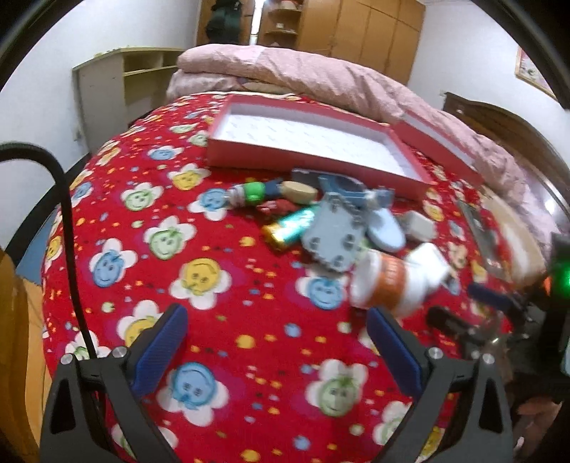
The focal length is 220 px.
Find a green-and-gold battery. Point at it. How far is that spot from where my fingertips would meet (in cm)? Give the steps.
Where the fingertips would meet: at (275, 300), depth ≈ 13.1 cm
Green-and-gold battery: at (285, 232), depth ≈ 16.4 cm
Forward = object depth - fingertip depth = 16.4 - 13.1 = 3.3 cm
Right of the fingertips ≈ 0.8 cm
Down from the fingertips ≈ -4.3 cm
Straight-line distance = √(forward² + right² + down²) = √(3.3² + 0.8² + (-4.3)²) = 5.5 cm
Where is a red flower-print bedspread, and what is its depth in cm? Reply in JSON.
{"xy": [278, 373], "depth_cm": 11.3}
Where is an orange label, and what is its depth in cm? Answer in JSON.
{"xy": [390, 282], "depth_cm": 11.9}
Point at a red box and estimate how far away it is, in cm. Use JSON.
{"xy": [373, 135], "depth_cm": 33.5}
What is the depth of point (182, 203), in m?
0.18
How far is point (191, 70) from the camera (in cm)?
59.0
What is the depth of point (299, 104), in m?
0.30
